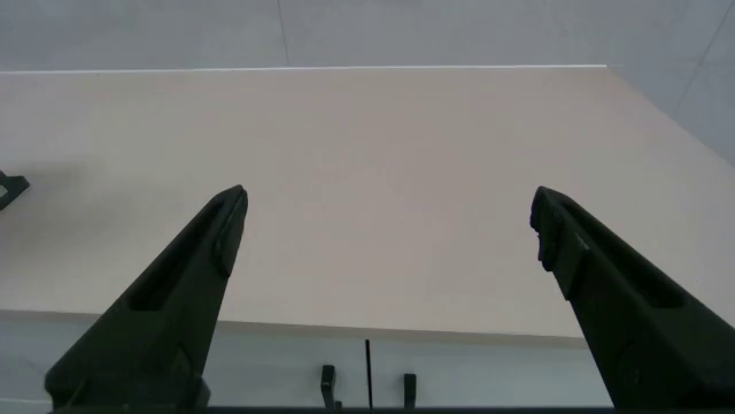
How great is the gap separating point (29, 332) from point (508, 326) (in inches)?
18.53

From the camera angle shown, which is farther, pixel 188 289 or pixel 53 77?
pixel 53 77

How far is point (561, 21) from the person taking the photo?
0.69 meters

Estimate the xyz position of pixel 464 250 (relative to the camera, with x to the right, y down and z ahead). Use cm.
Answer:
(10.3, 4.4, 38.7)

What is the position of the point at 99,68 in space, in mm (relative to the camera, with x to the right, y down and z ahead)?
(-576, -301, 802)

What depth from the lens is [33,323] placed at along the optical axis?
0.36 meters

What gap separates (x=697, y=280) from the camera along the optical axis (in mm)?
347

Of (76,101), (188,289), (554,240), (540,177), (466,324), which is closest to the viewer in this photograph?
(188,289)

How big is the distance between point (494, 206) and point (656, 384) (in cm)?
37.7

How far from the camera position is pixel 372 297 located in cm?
35.3

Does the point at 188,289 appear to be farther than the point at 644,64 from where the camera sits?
No

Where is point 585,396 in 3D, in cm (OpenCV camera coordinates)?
(21.2, 18.2, 35.8)

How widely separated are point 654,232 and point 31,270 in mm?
657

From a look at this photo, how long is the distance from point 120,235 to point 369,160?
306 millimetres

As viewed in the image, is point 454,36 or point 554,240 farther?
point 454,36

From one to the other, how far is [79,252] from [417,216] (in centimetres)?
37.1

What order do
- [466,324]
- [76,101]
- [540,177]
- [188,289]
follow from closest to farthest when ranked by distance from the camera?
1. [188,289]
2. [466,324]
3. [540,177]
4. [76,101]

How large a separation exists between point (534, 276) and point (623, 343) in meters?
0.30

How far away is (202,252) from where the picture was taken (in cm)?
8.8

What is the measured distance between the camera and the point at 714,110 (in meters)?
0.80

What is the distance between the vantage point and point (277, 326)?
0.34m

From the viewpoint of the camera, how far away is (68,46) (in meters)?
0.78

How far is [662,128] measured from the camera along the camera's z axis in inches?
21.35
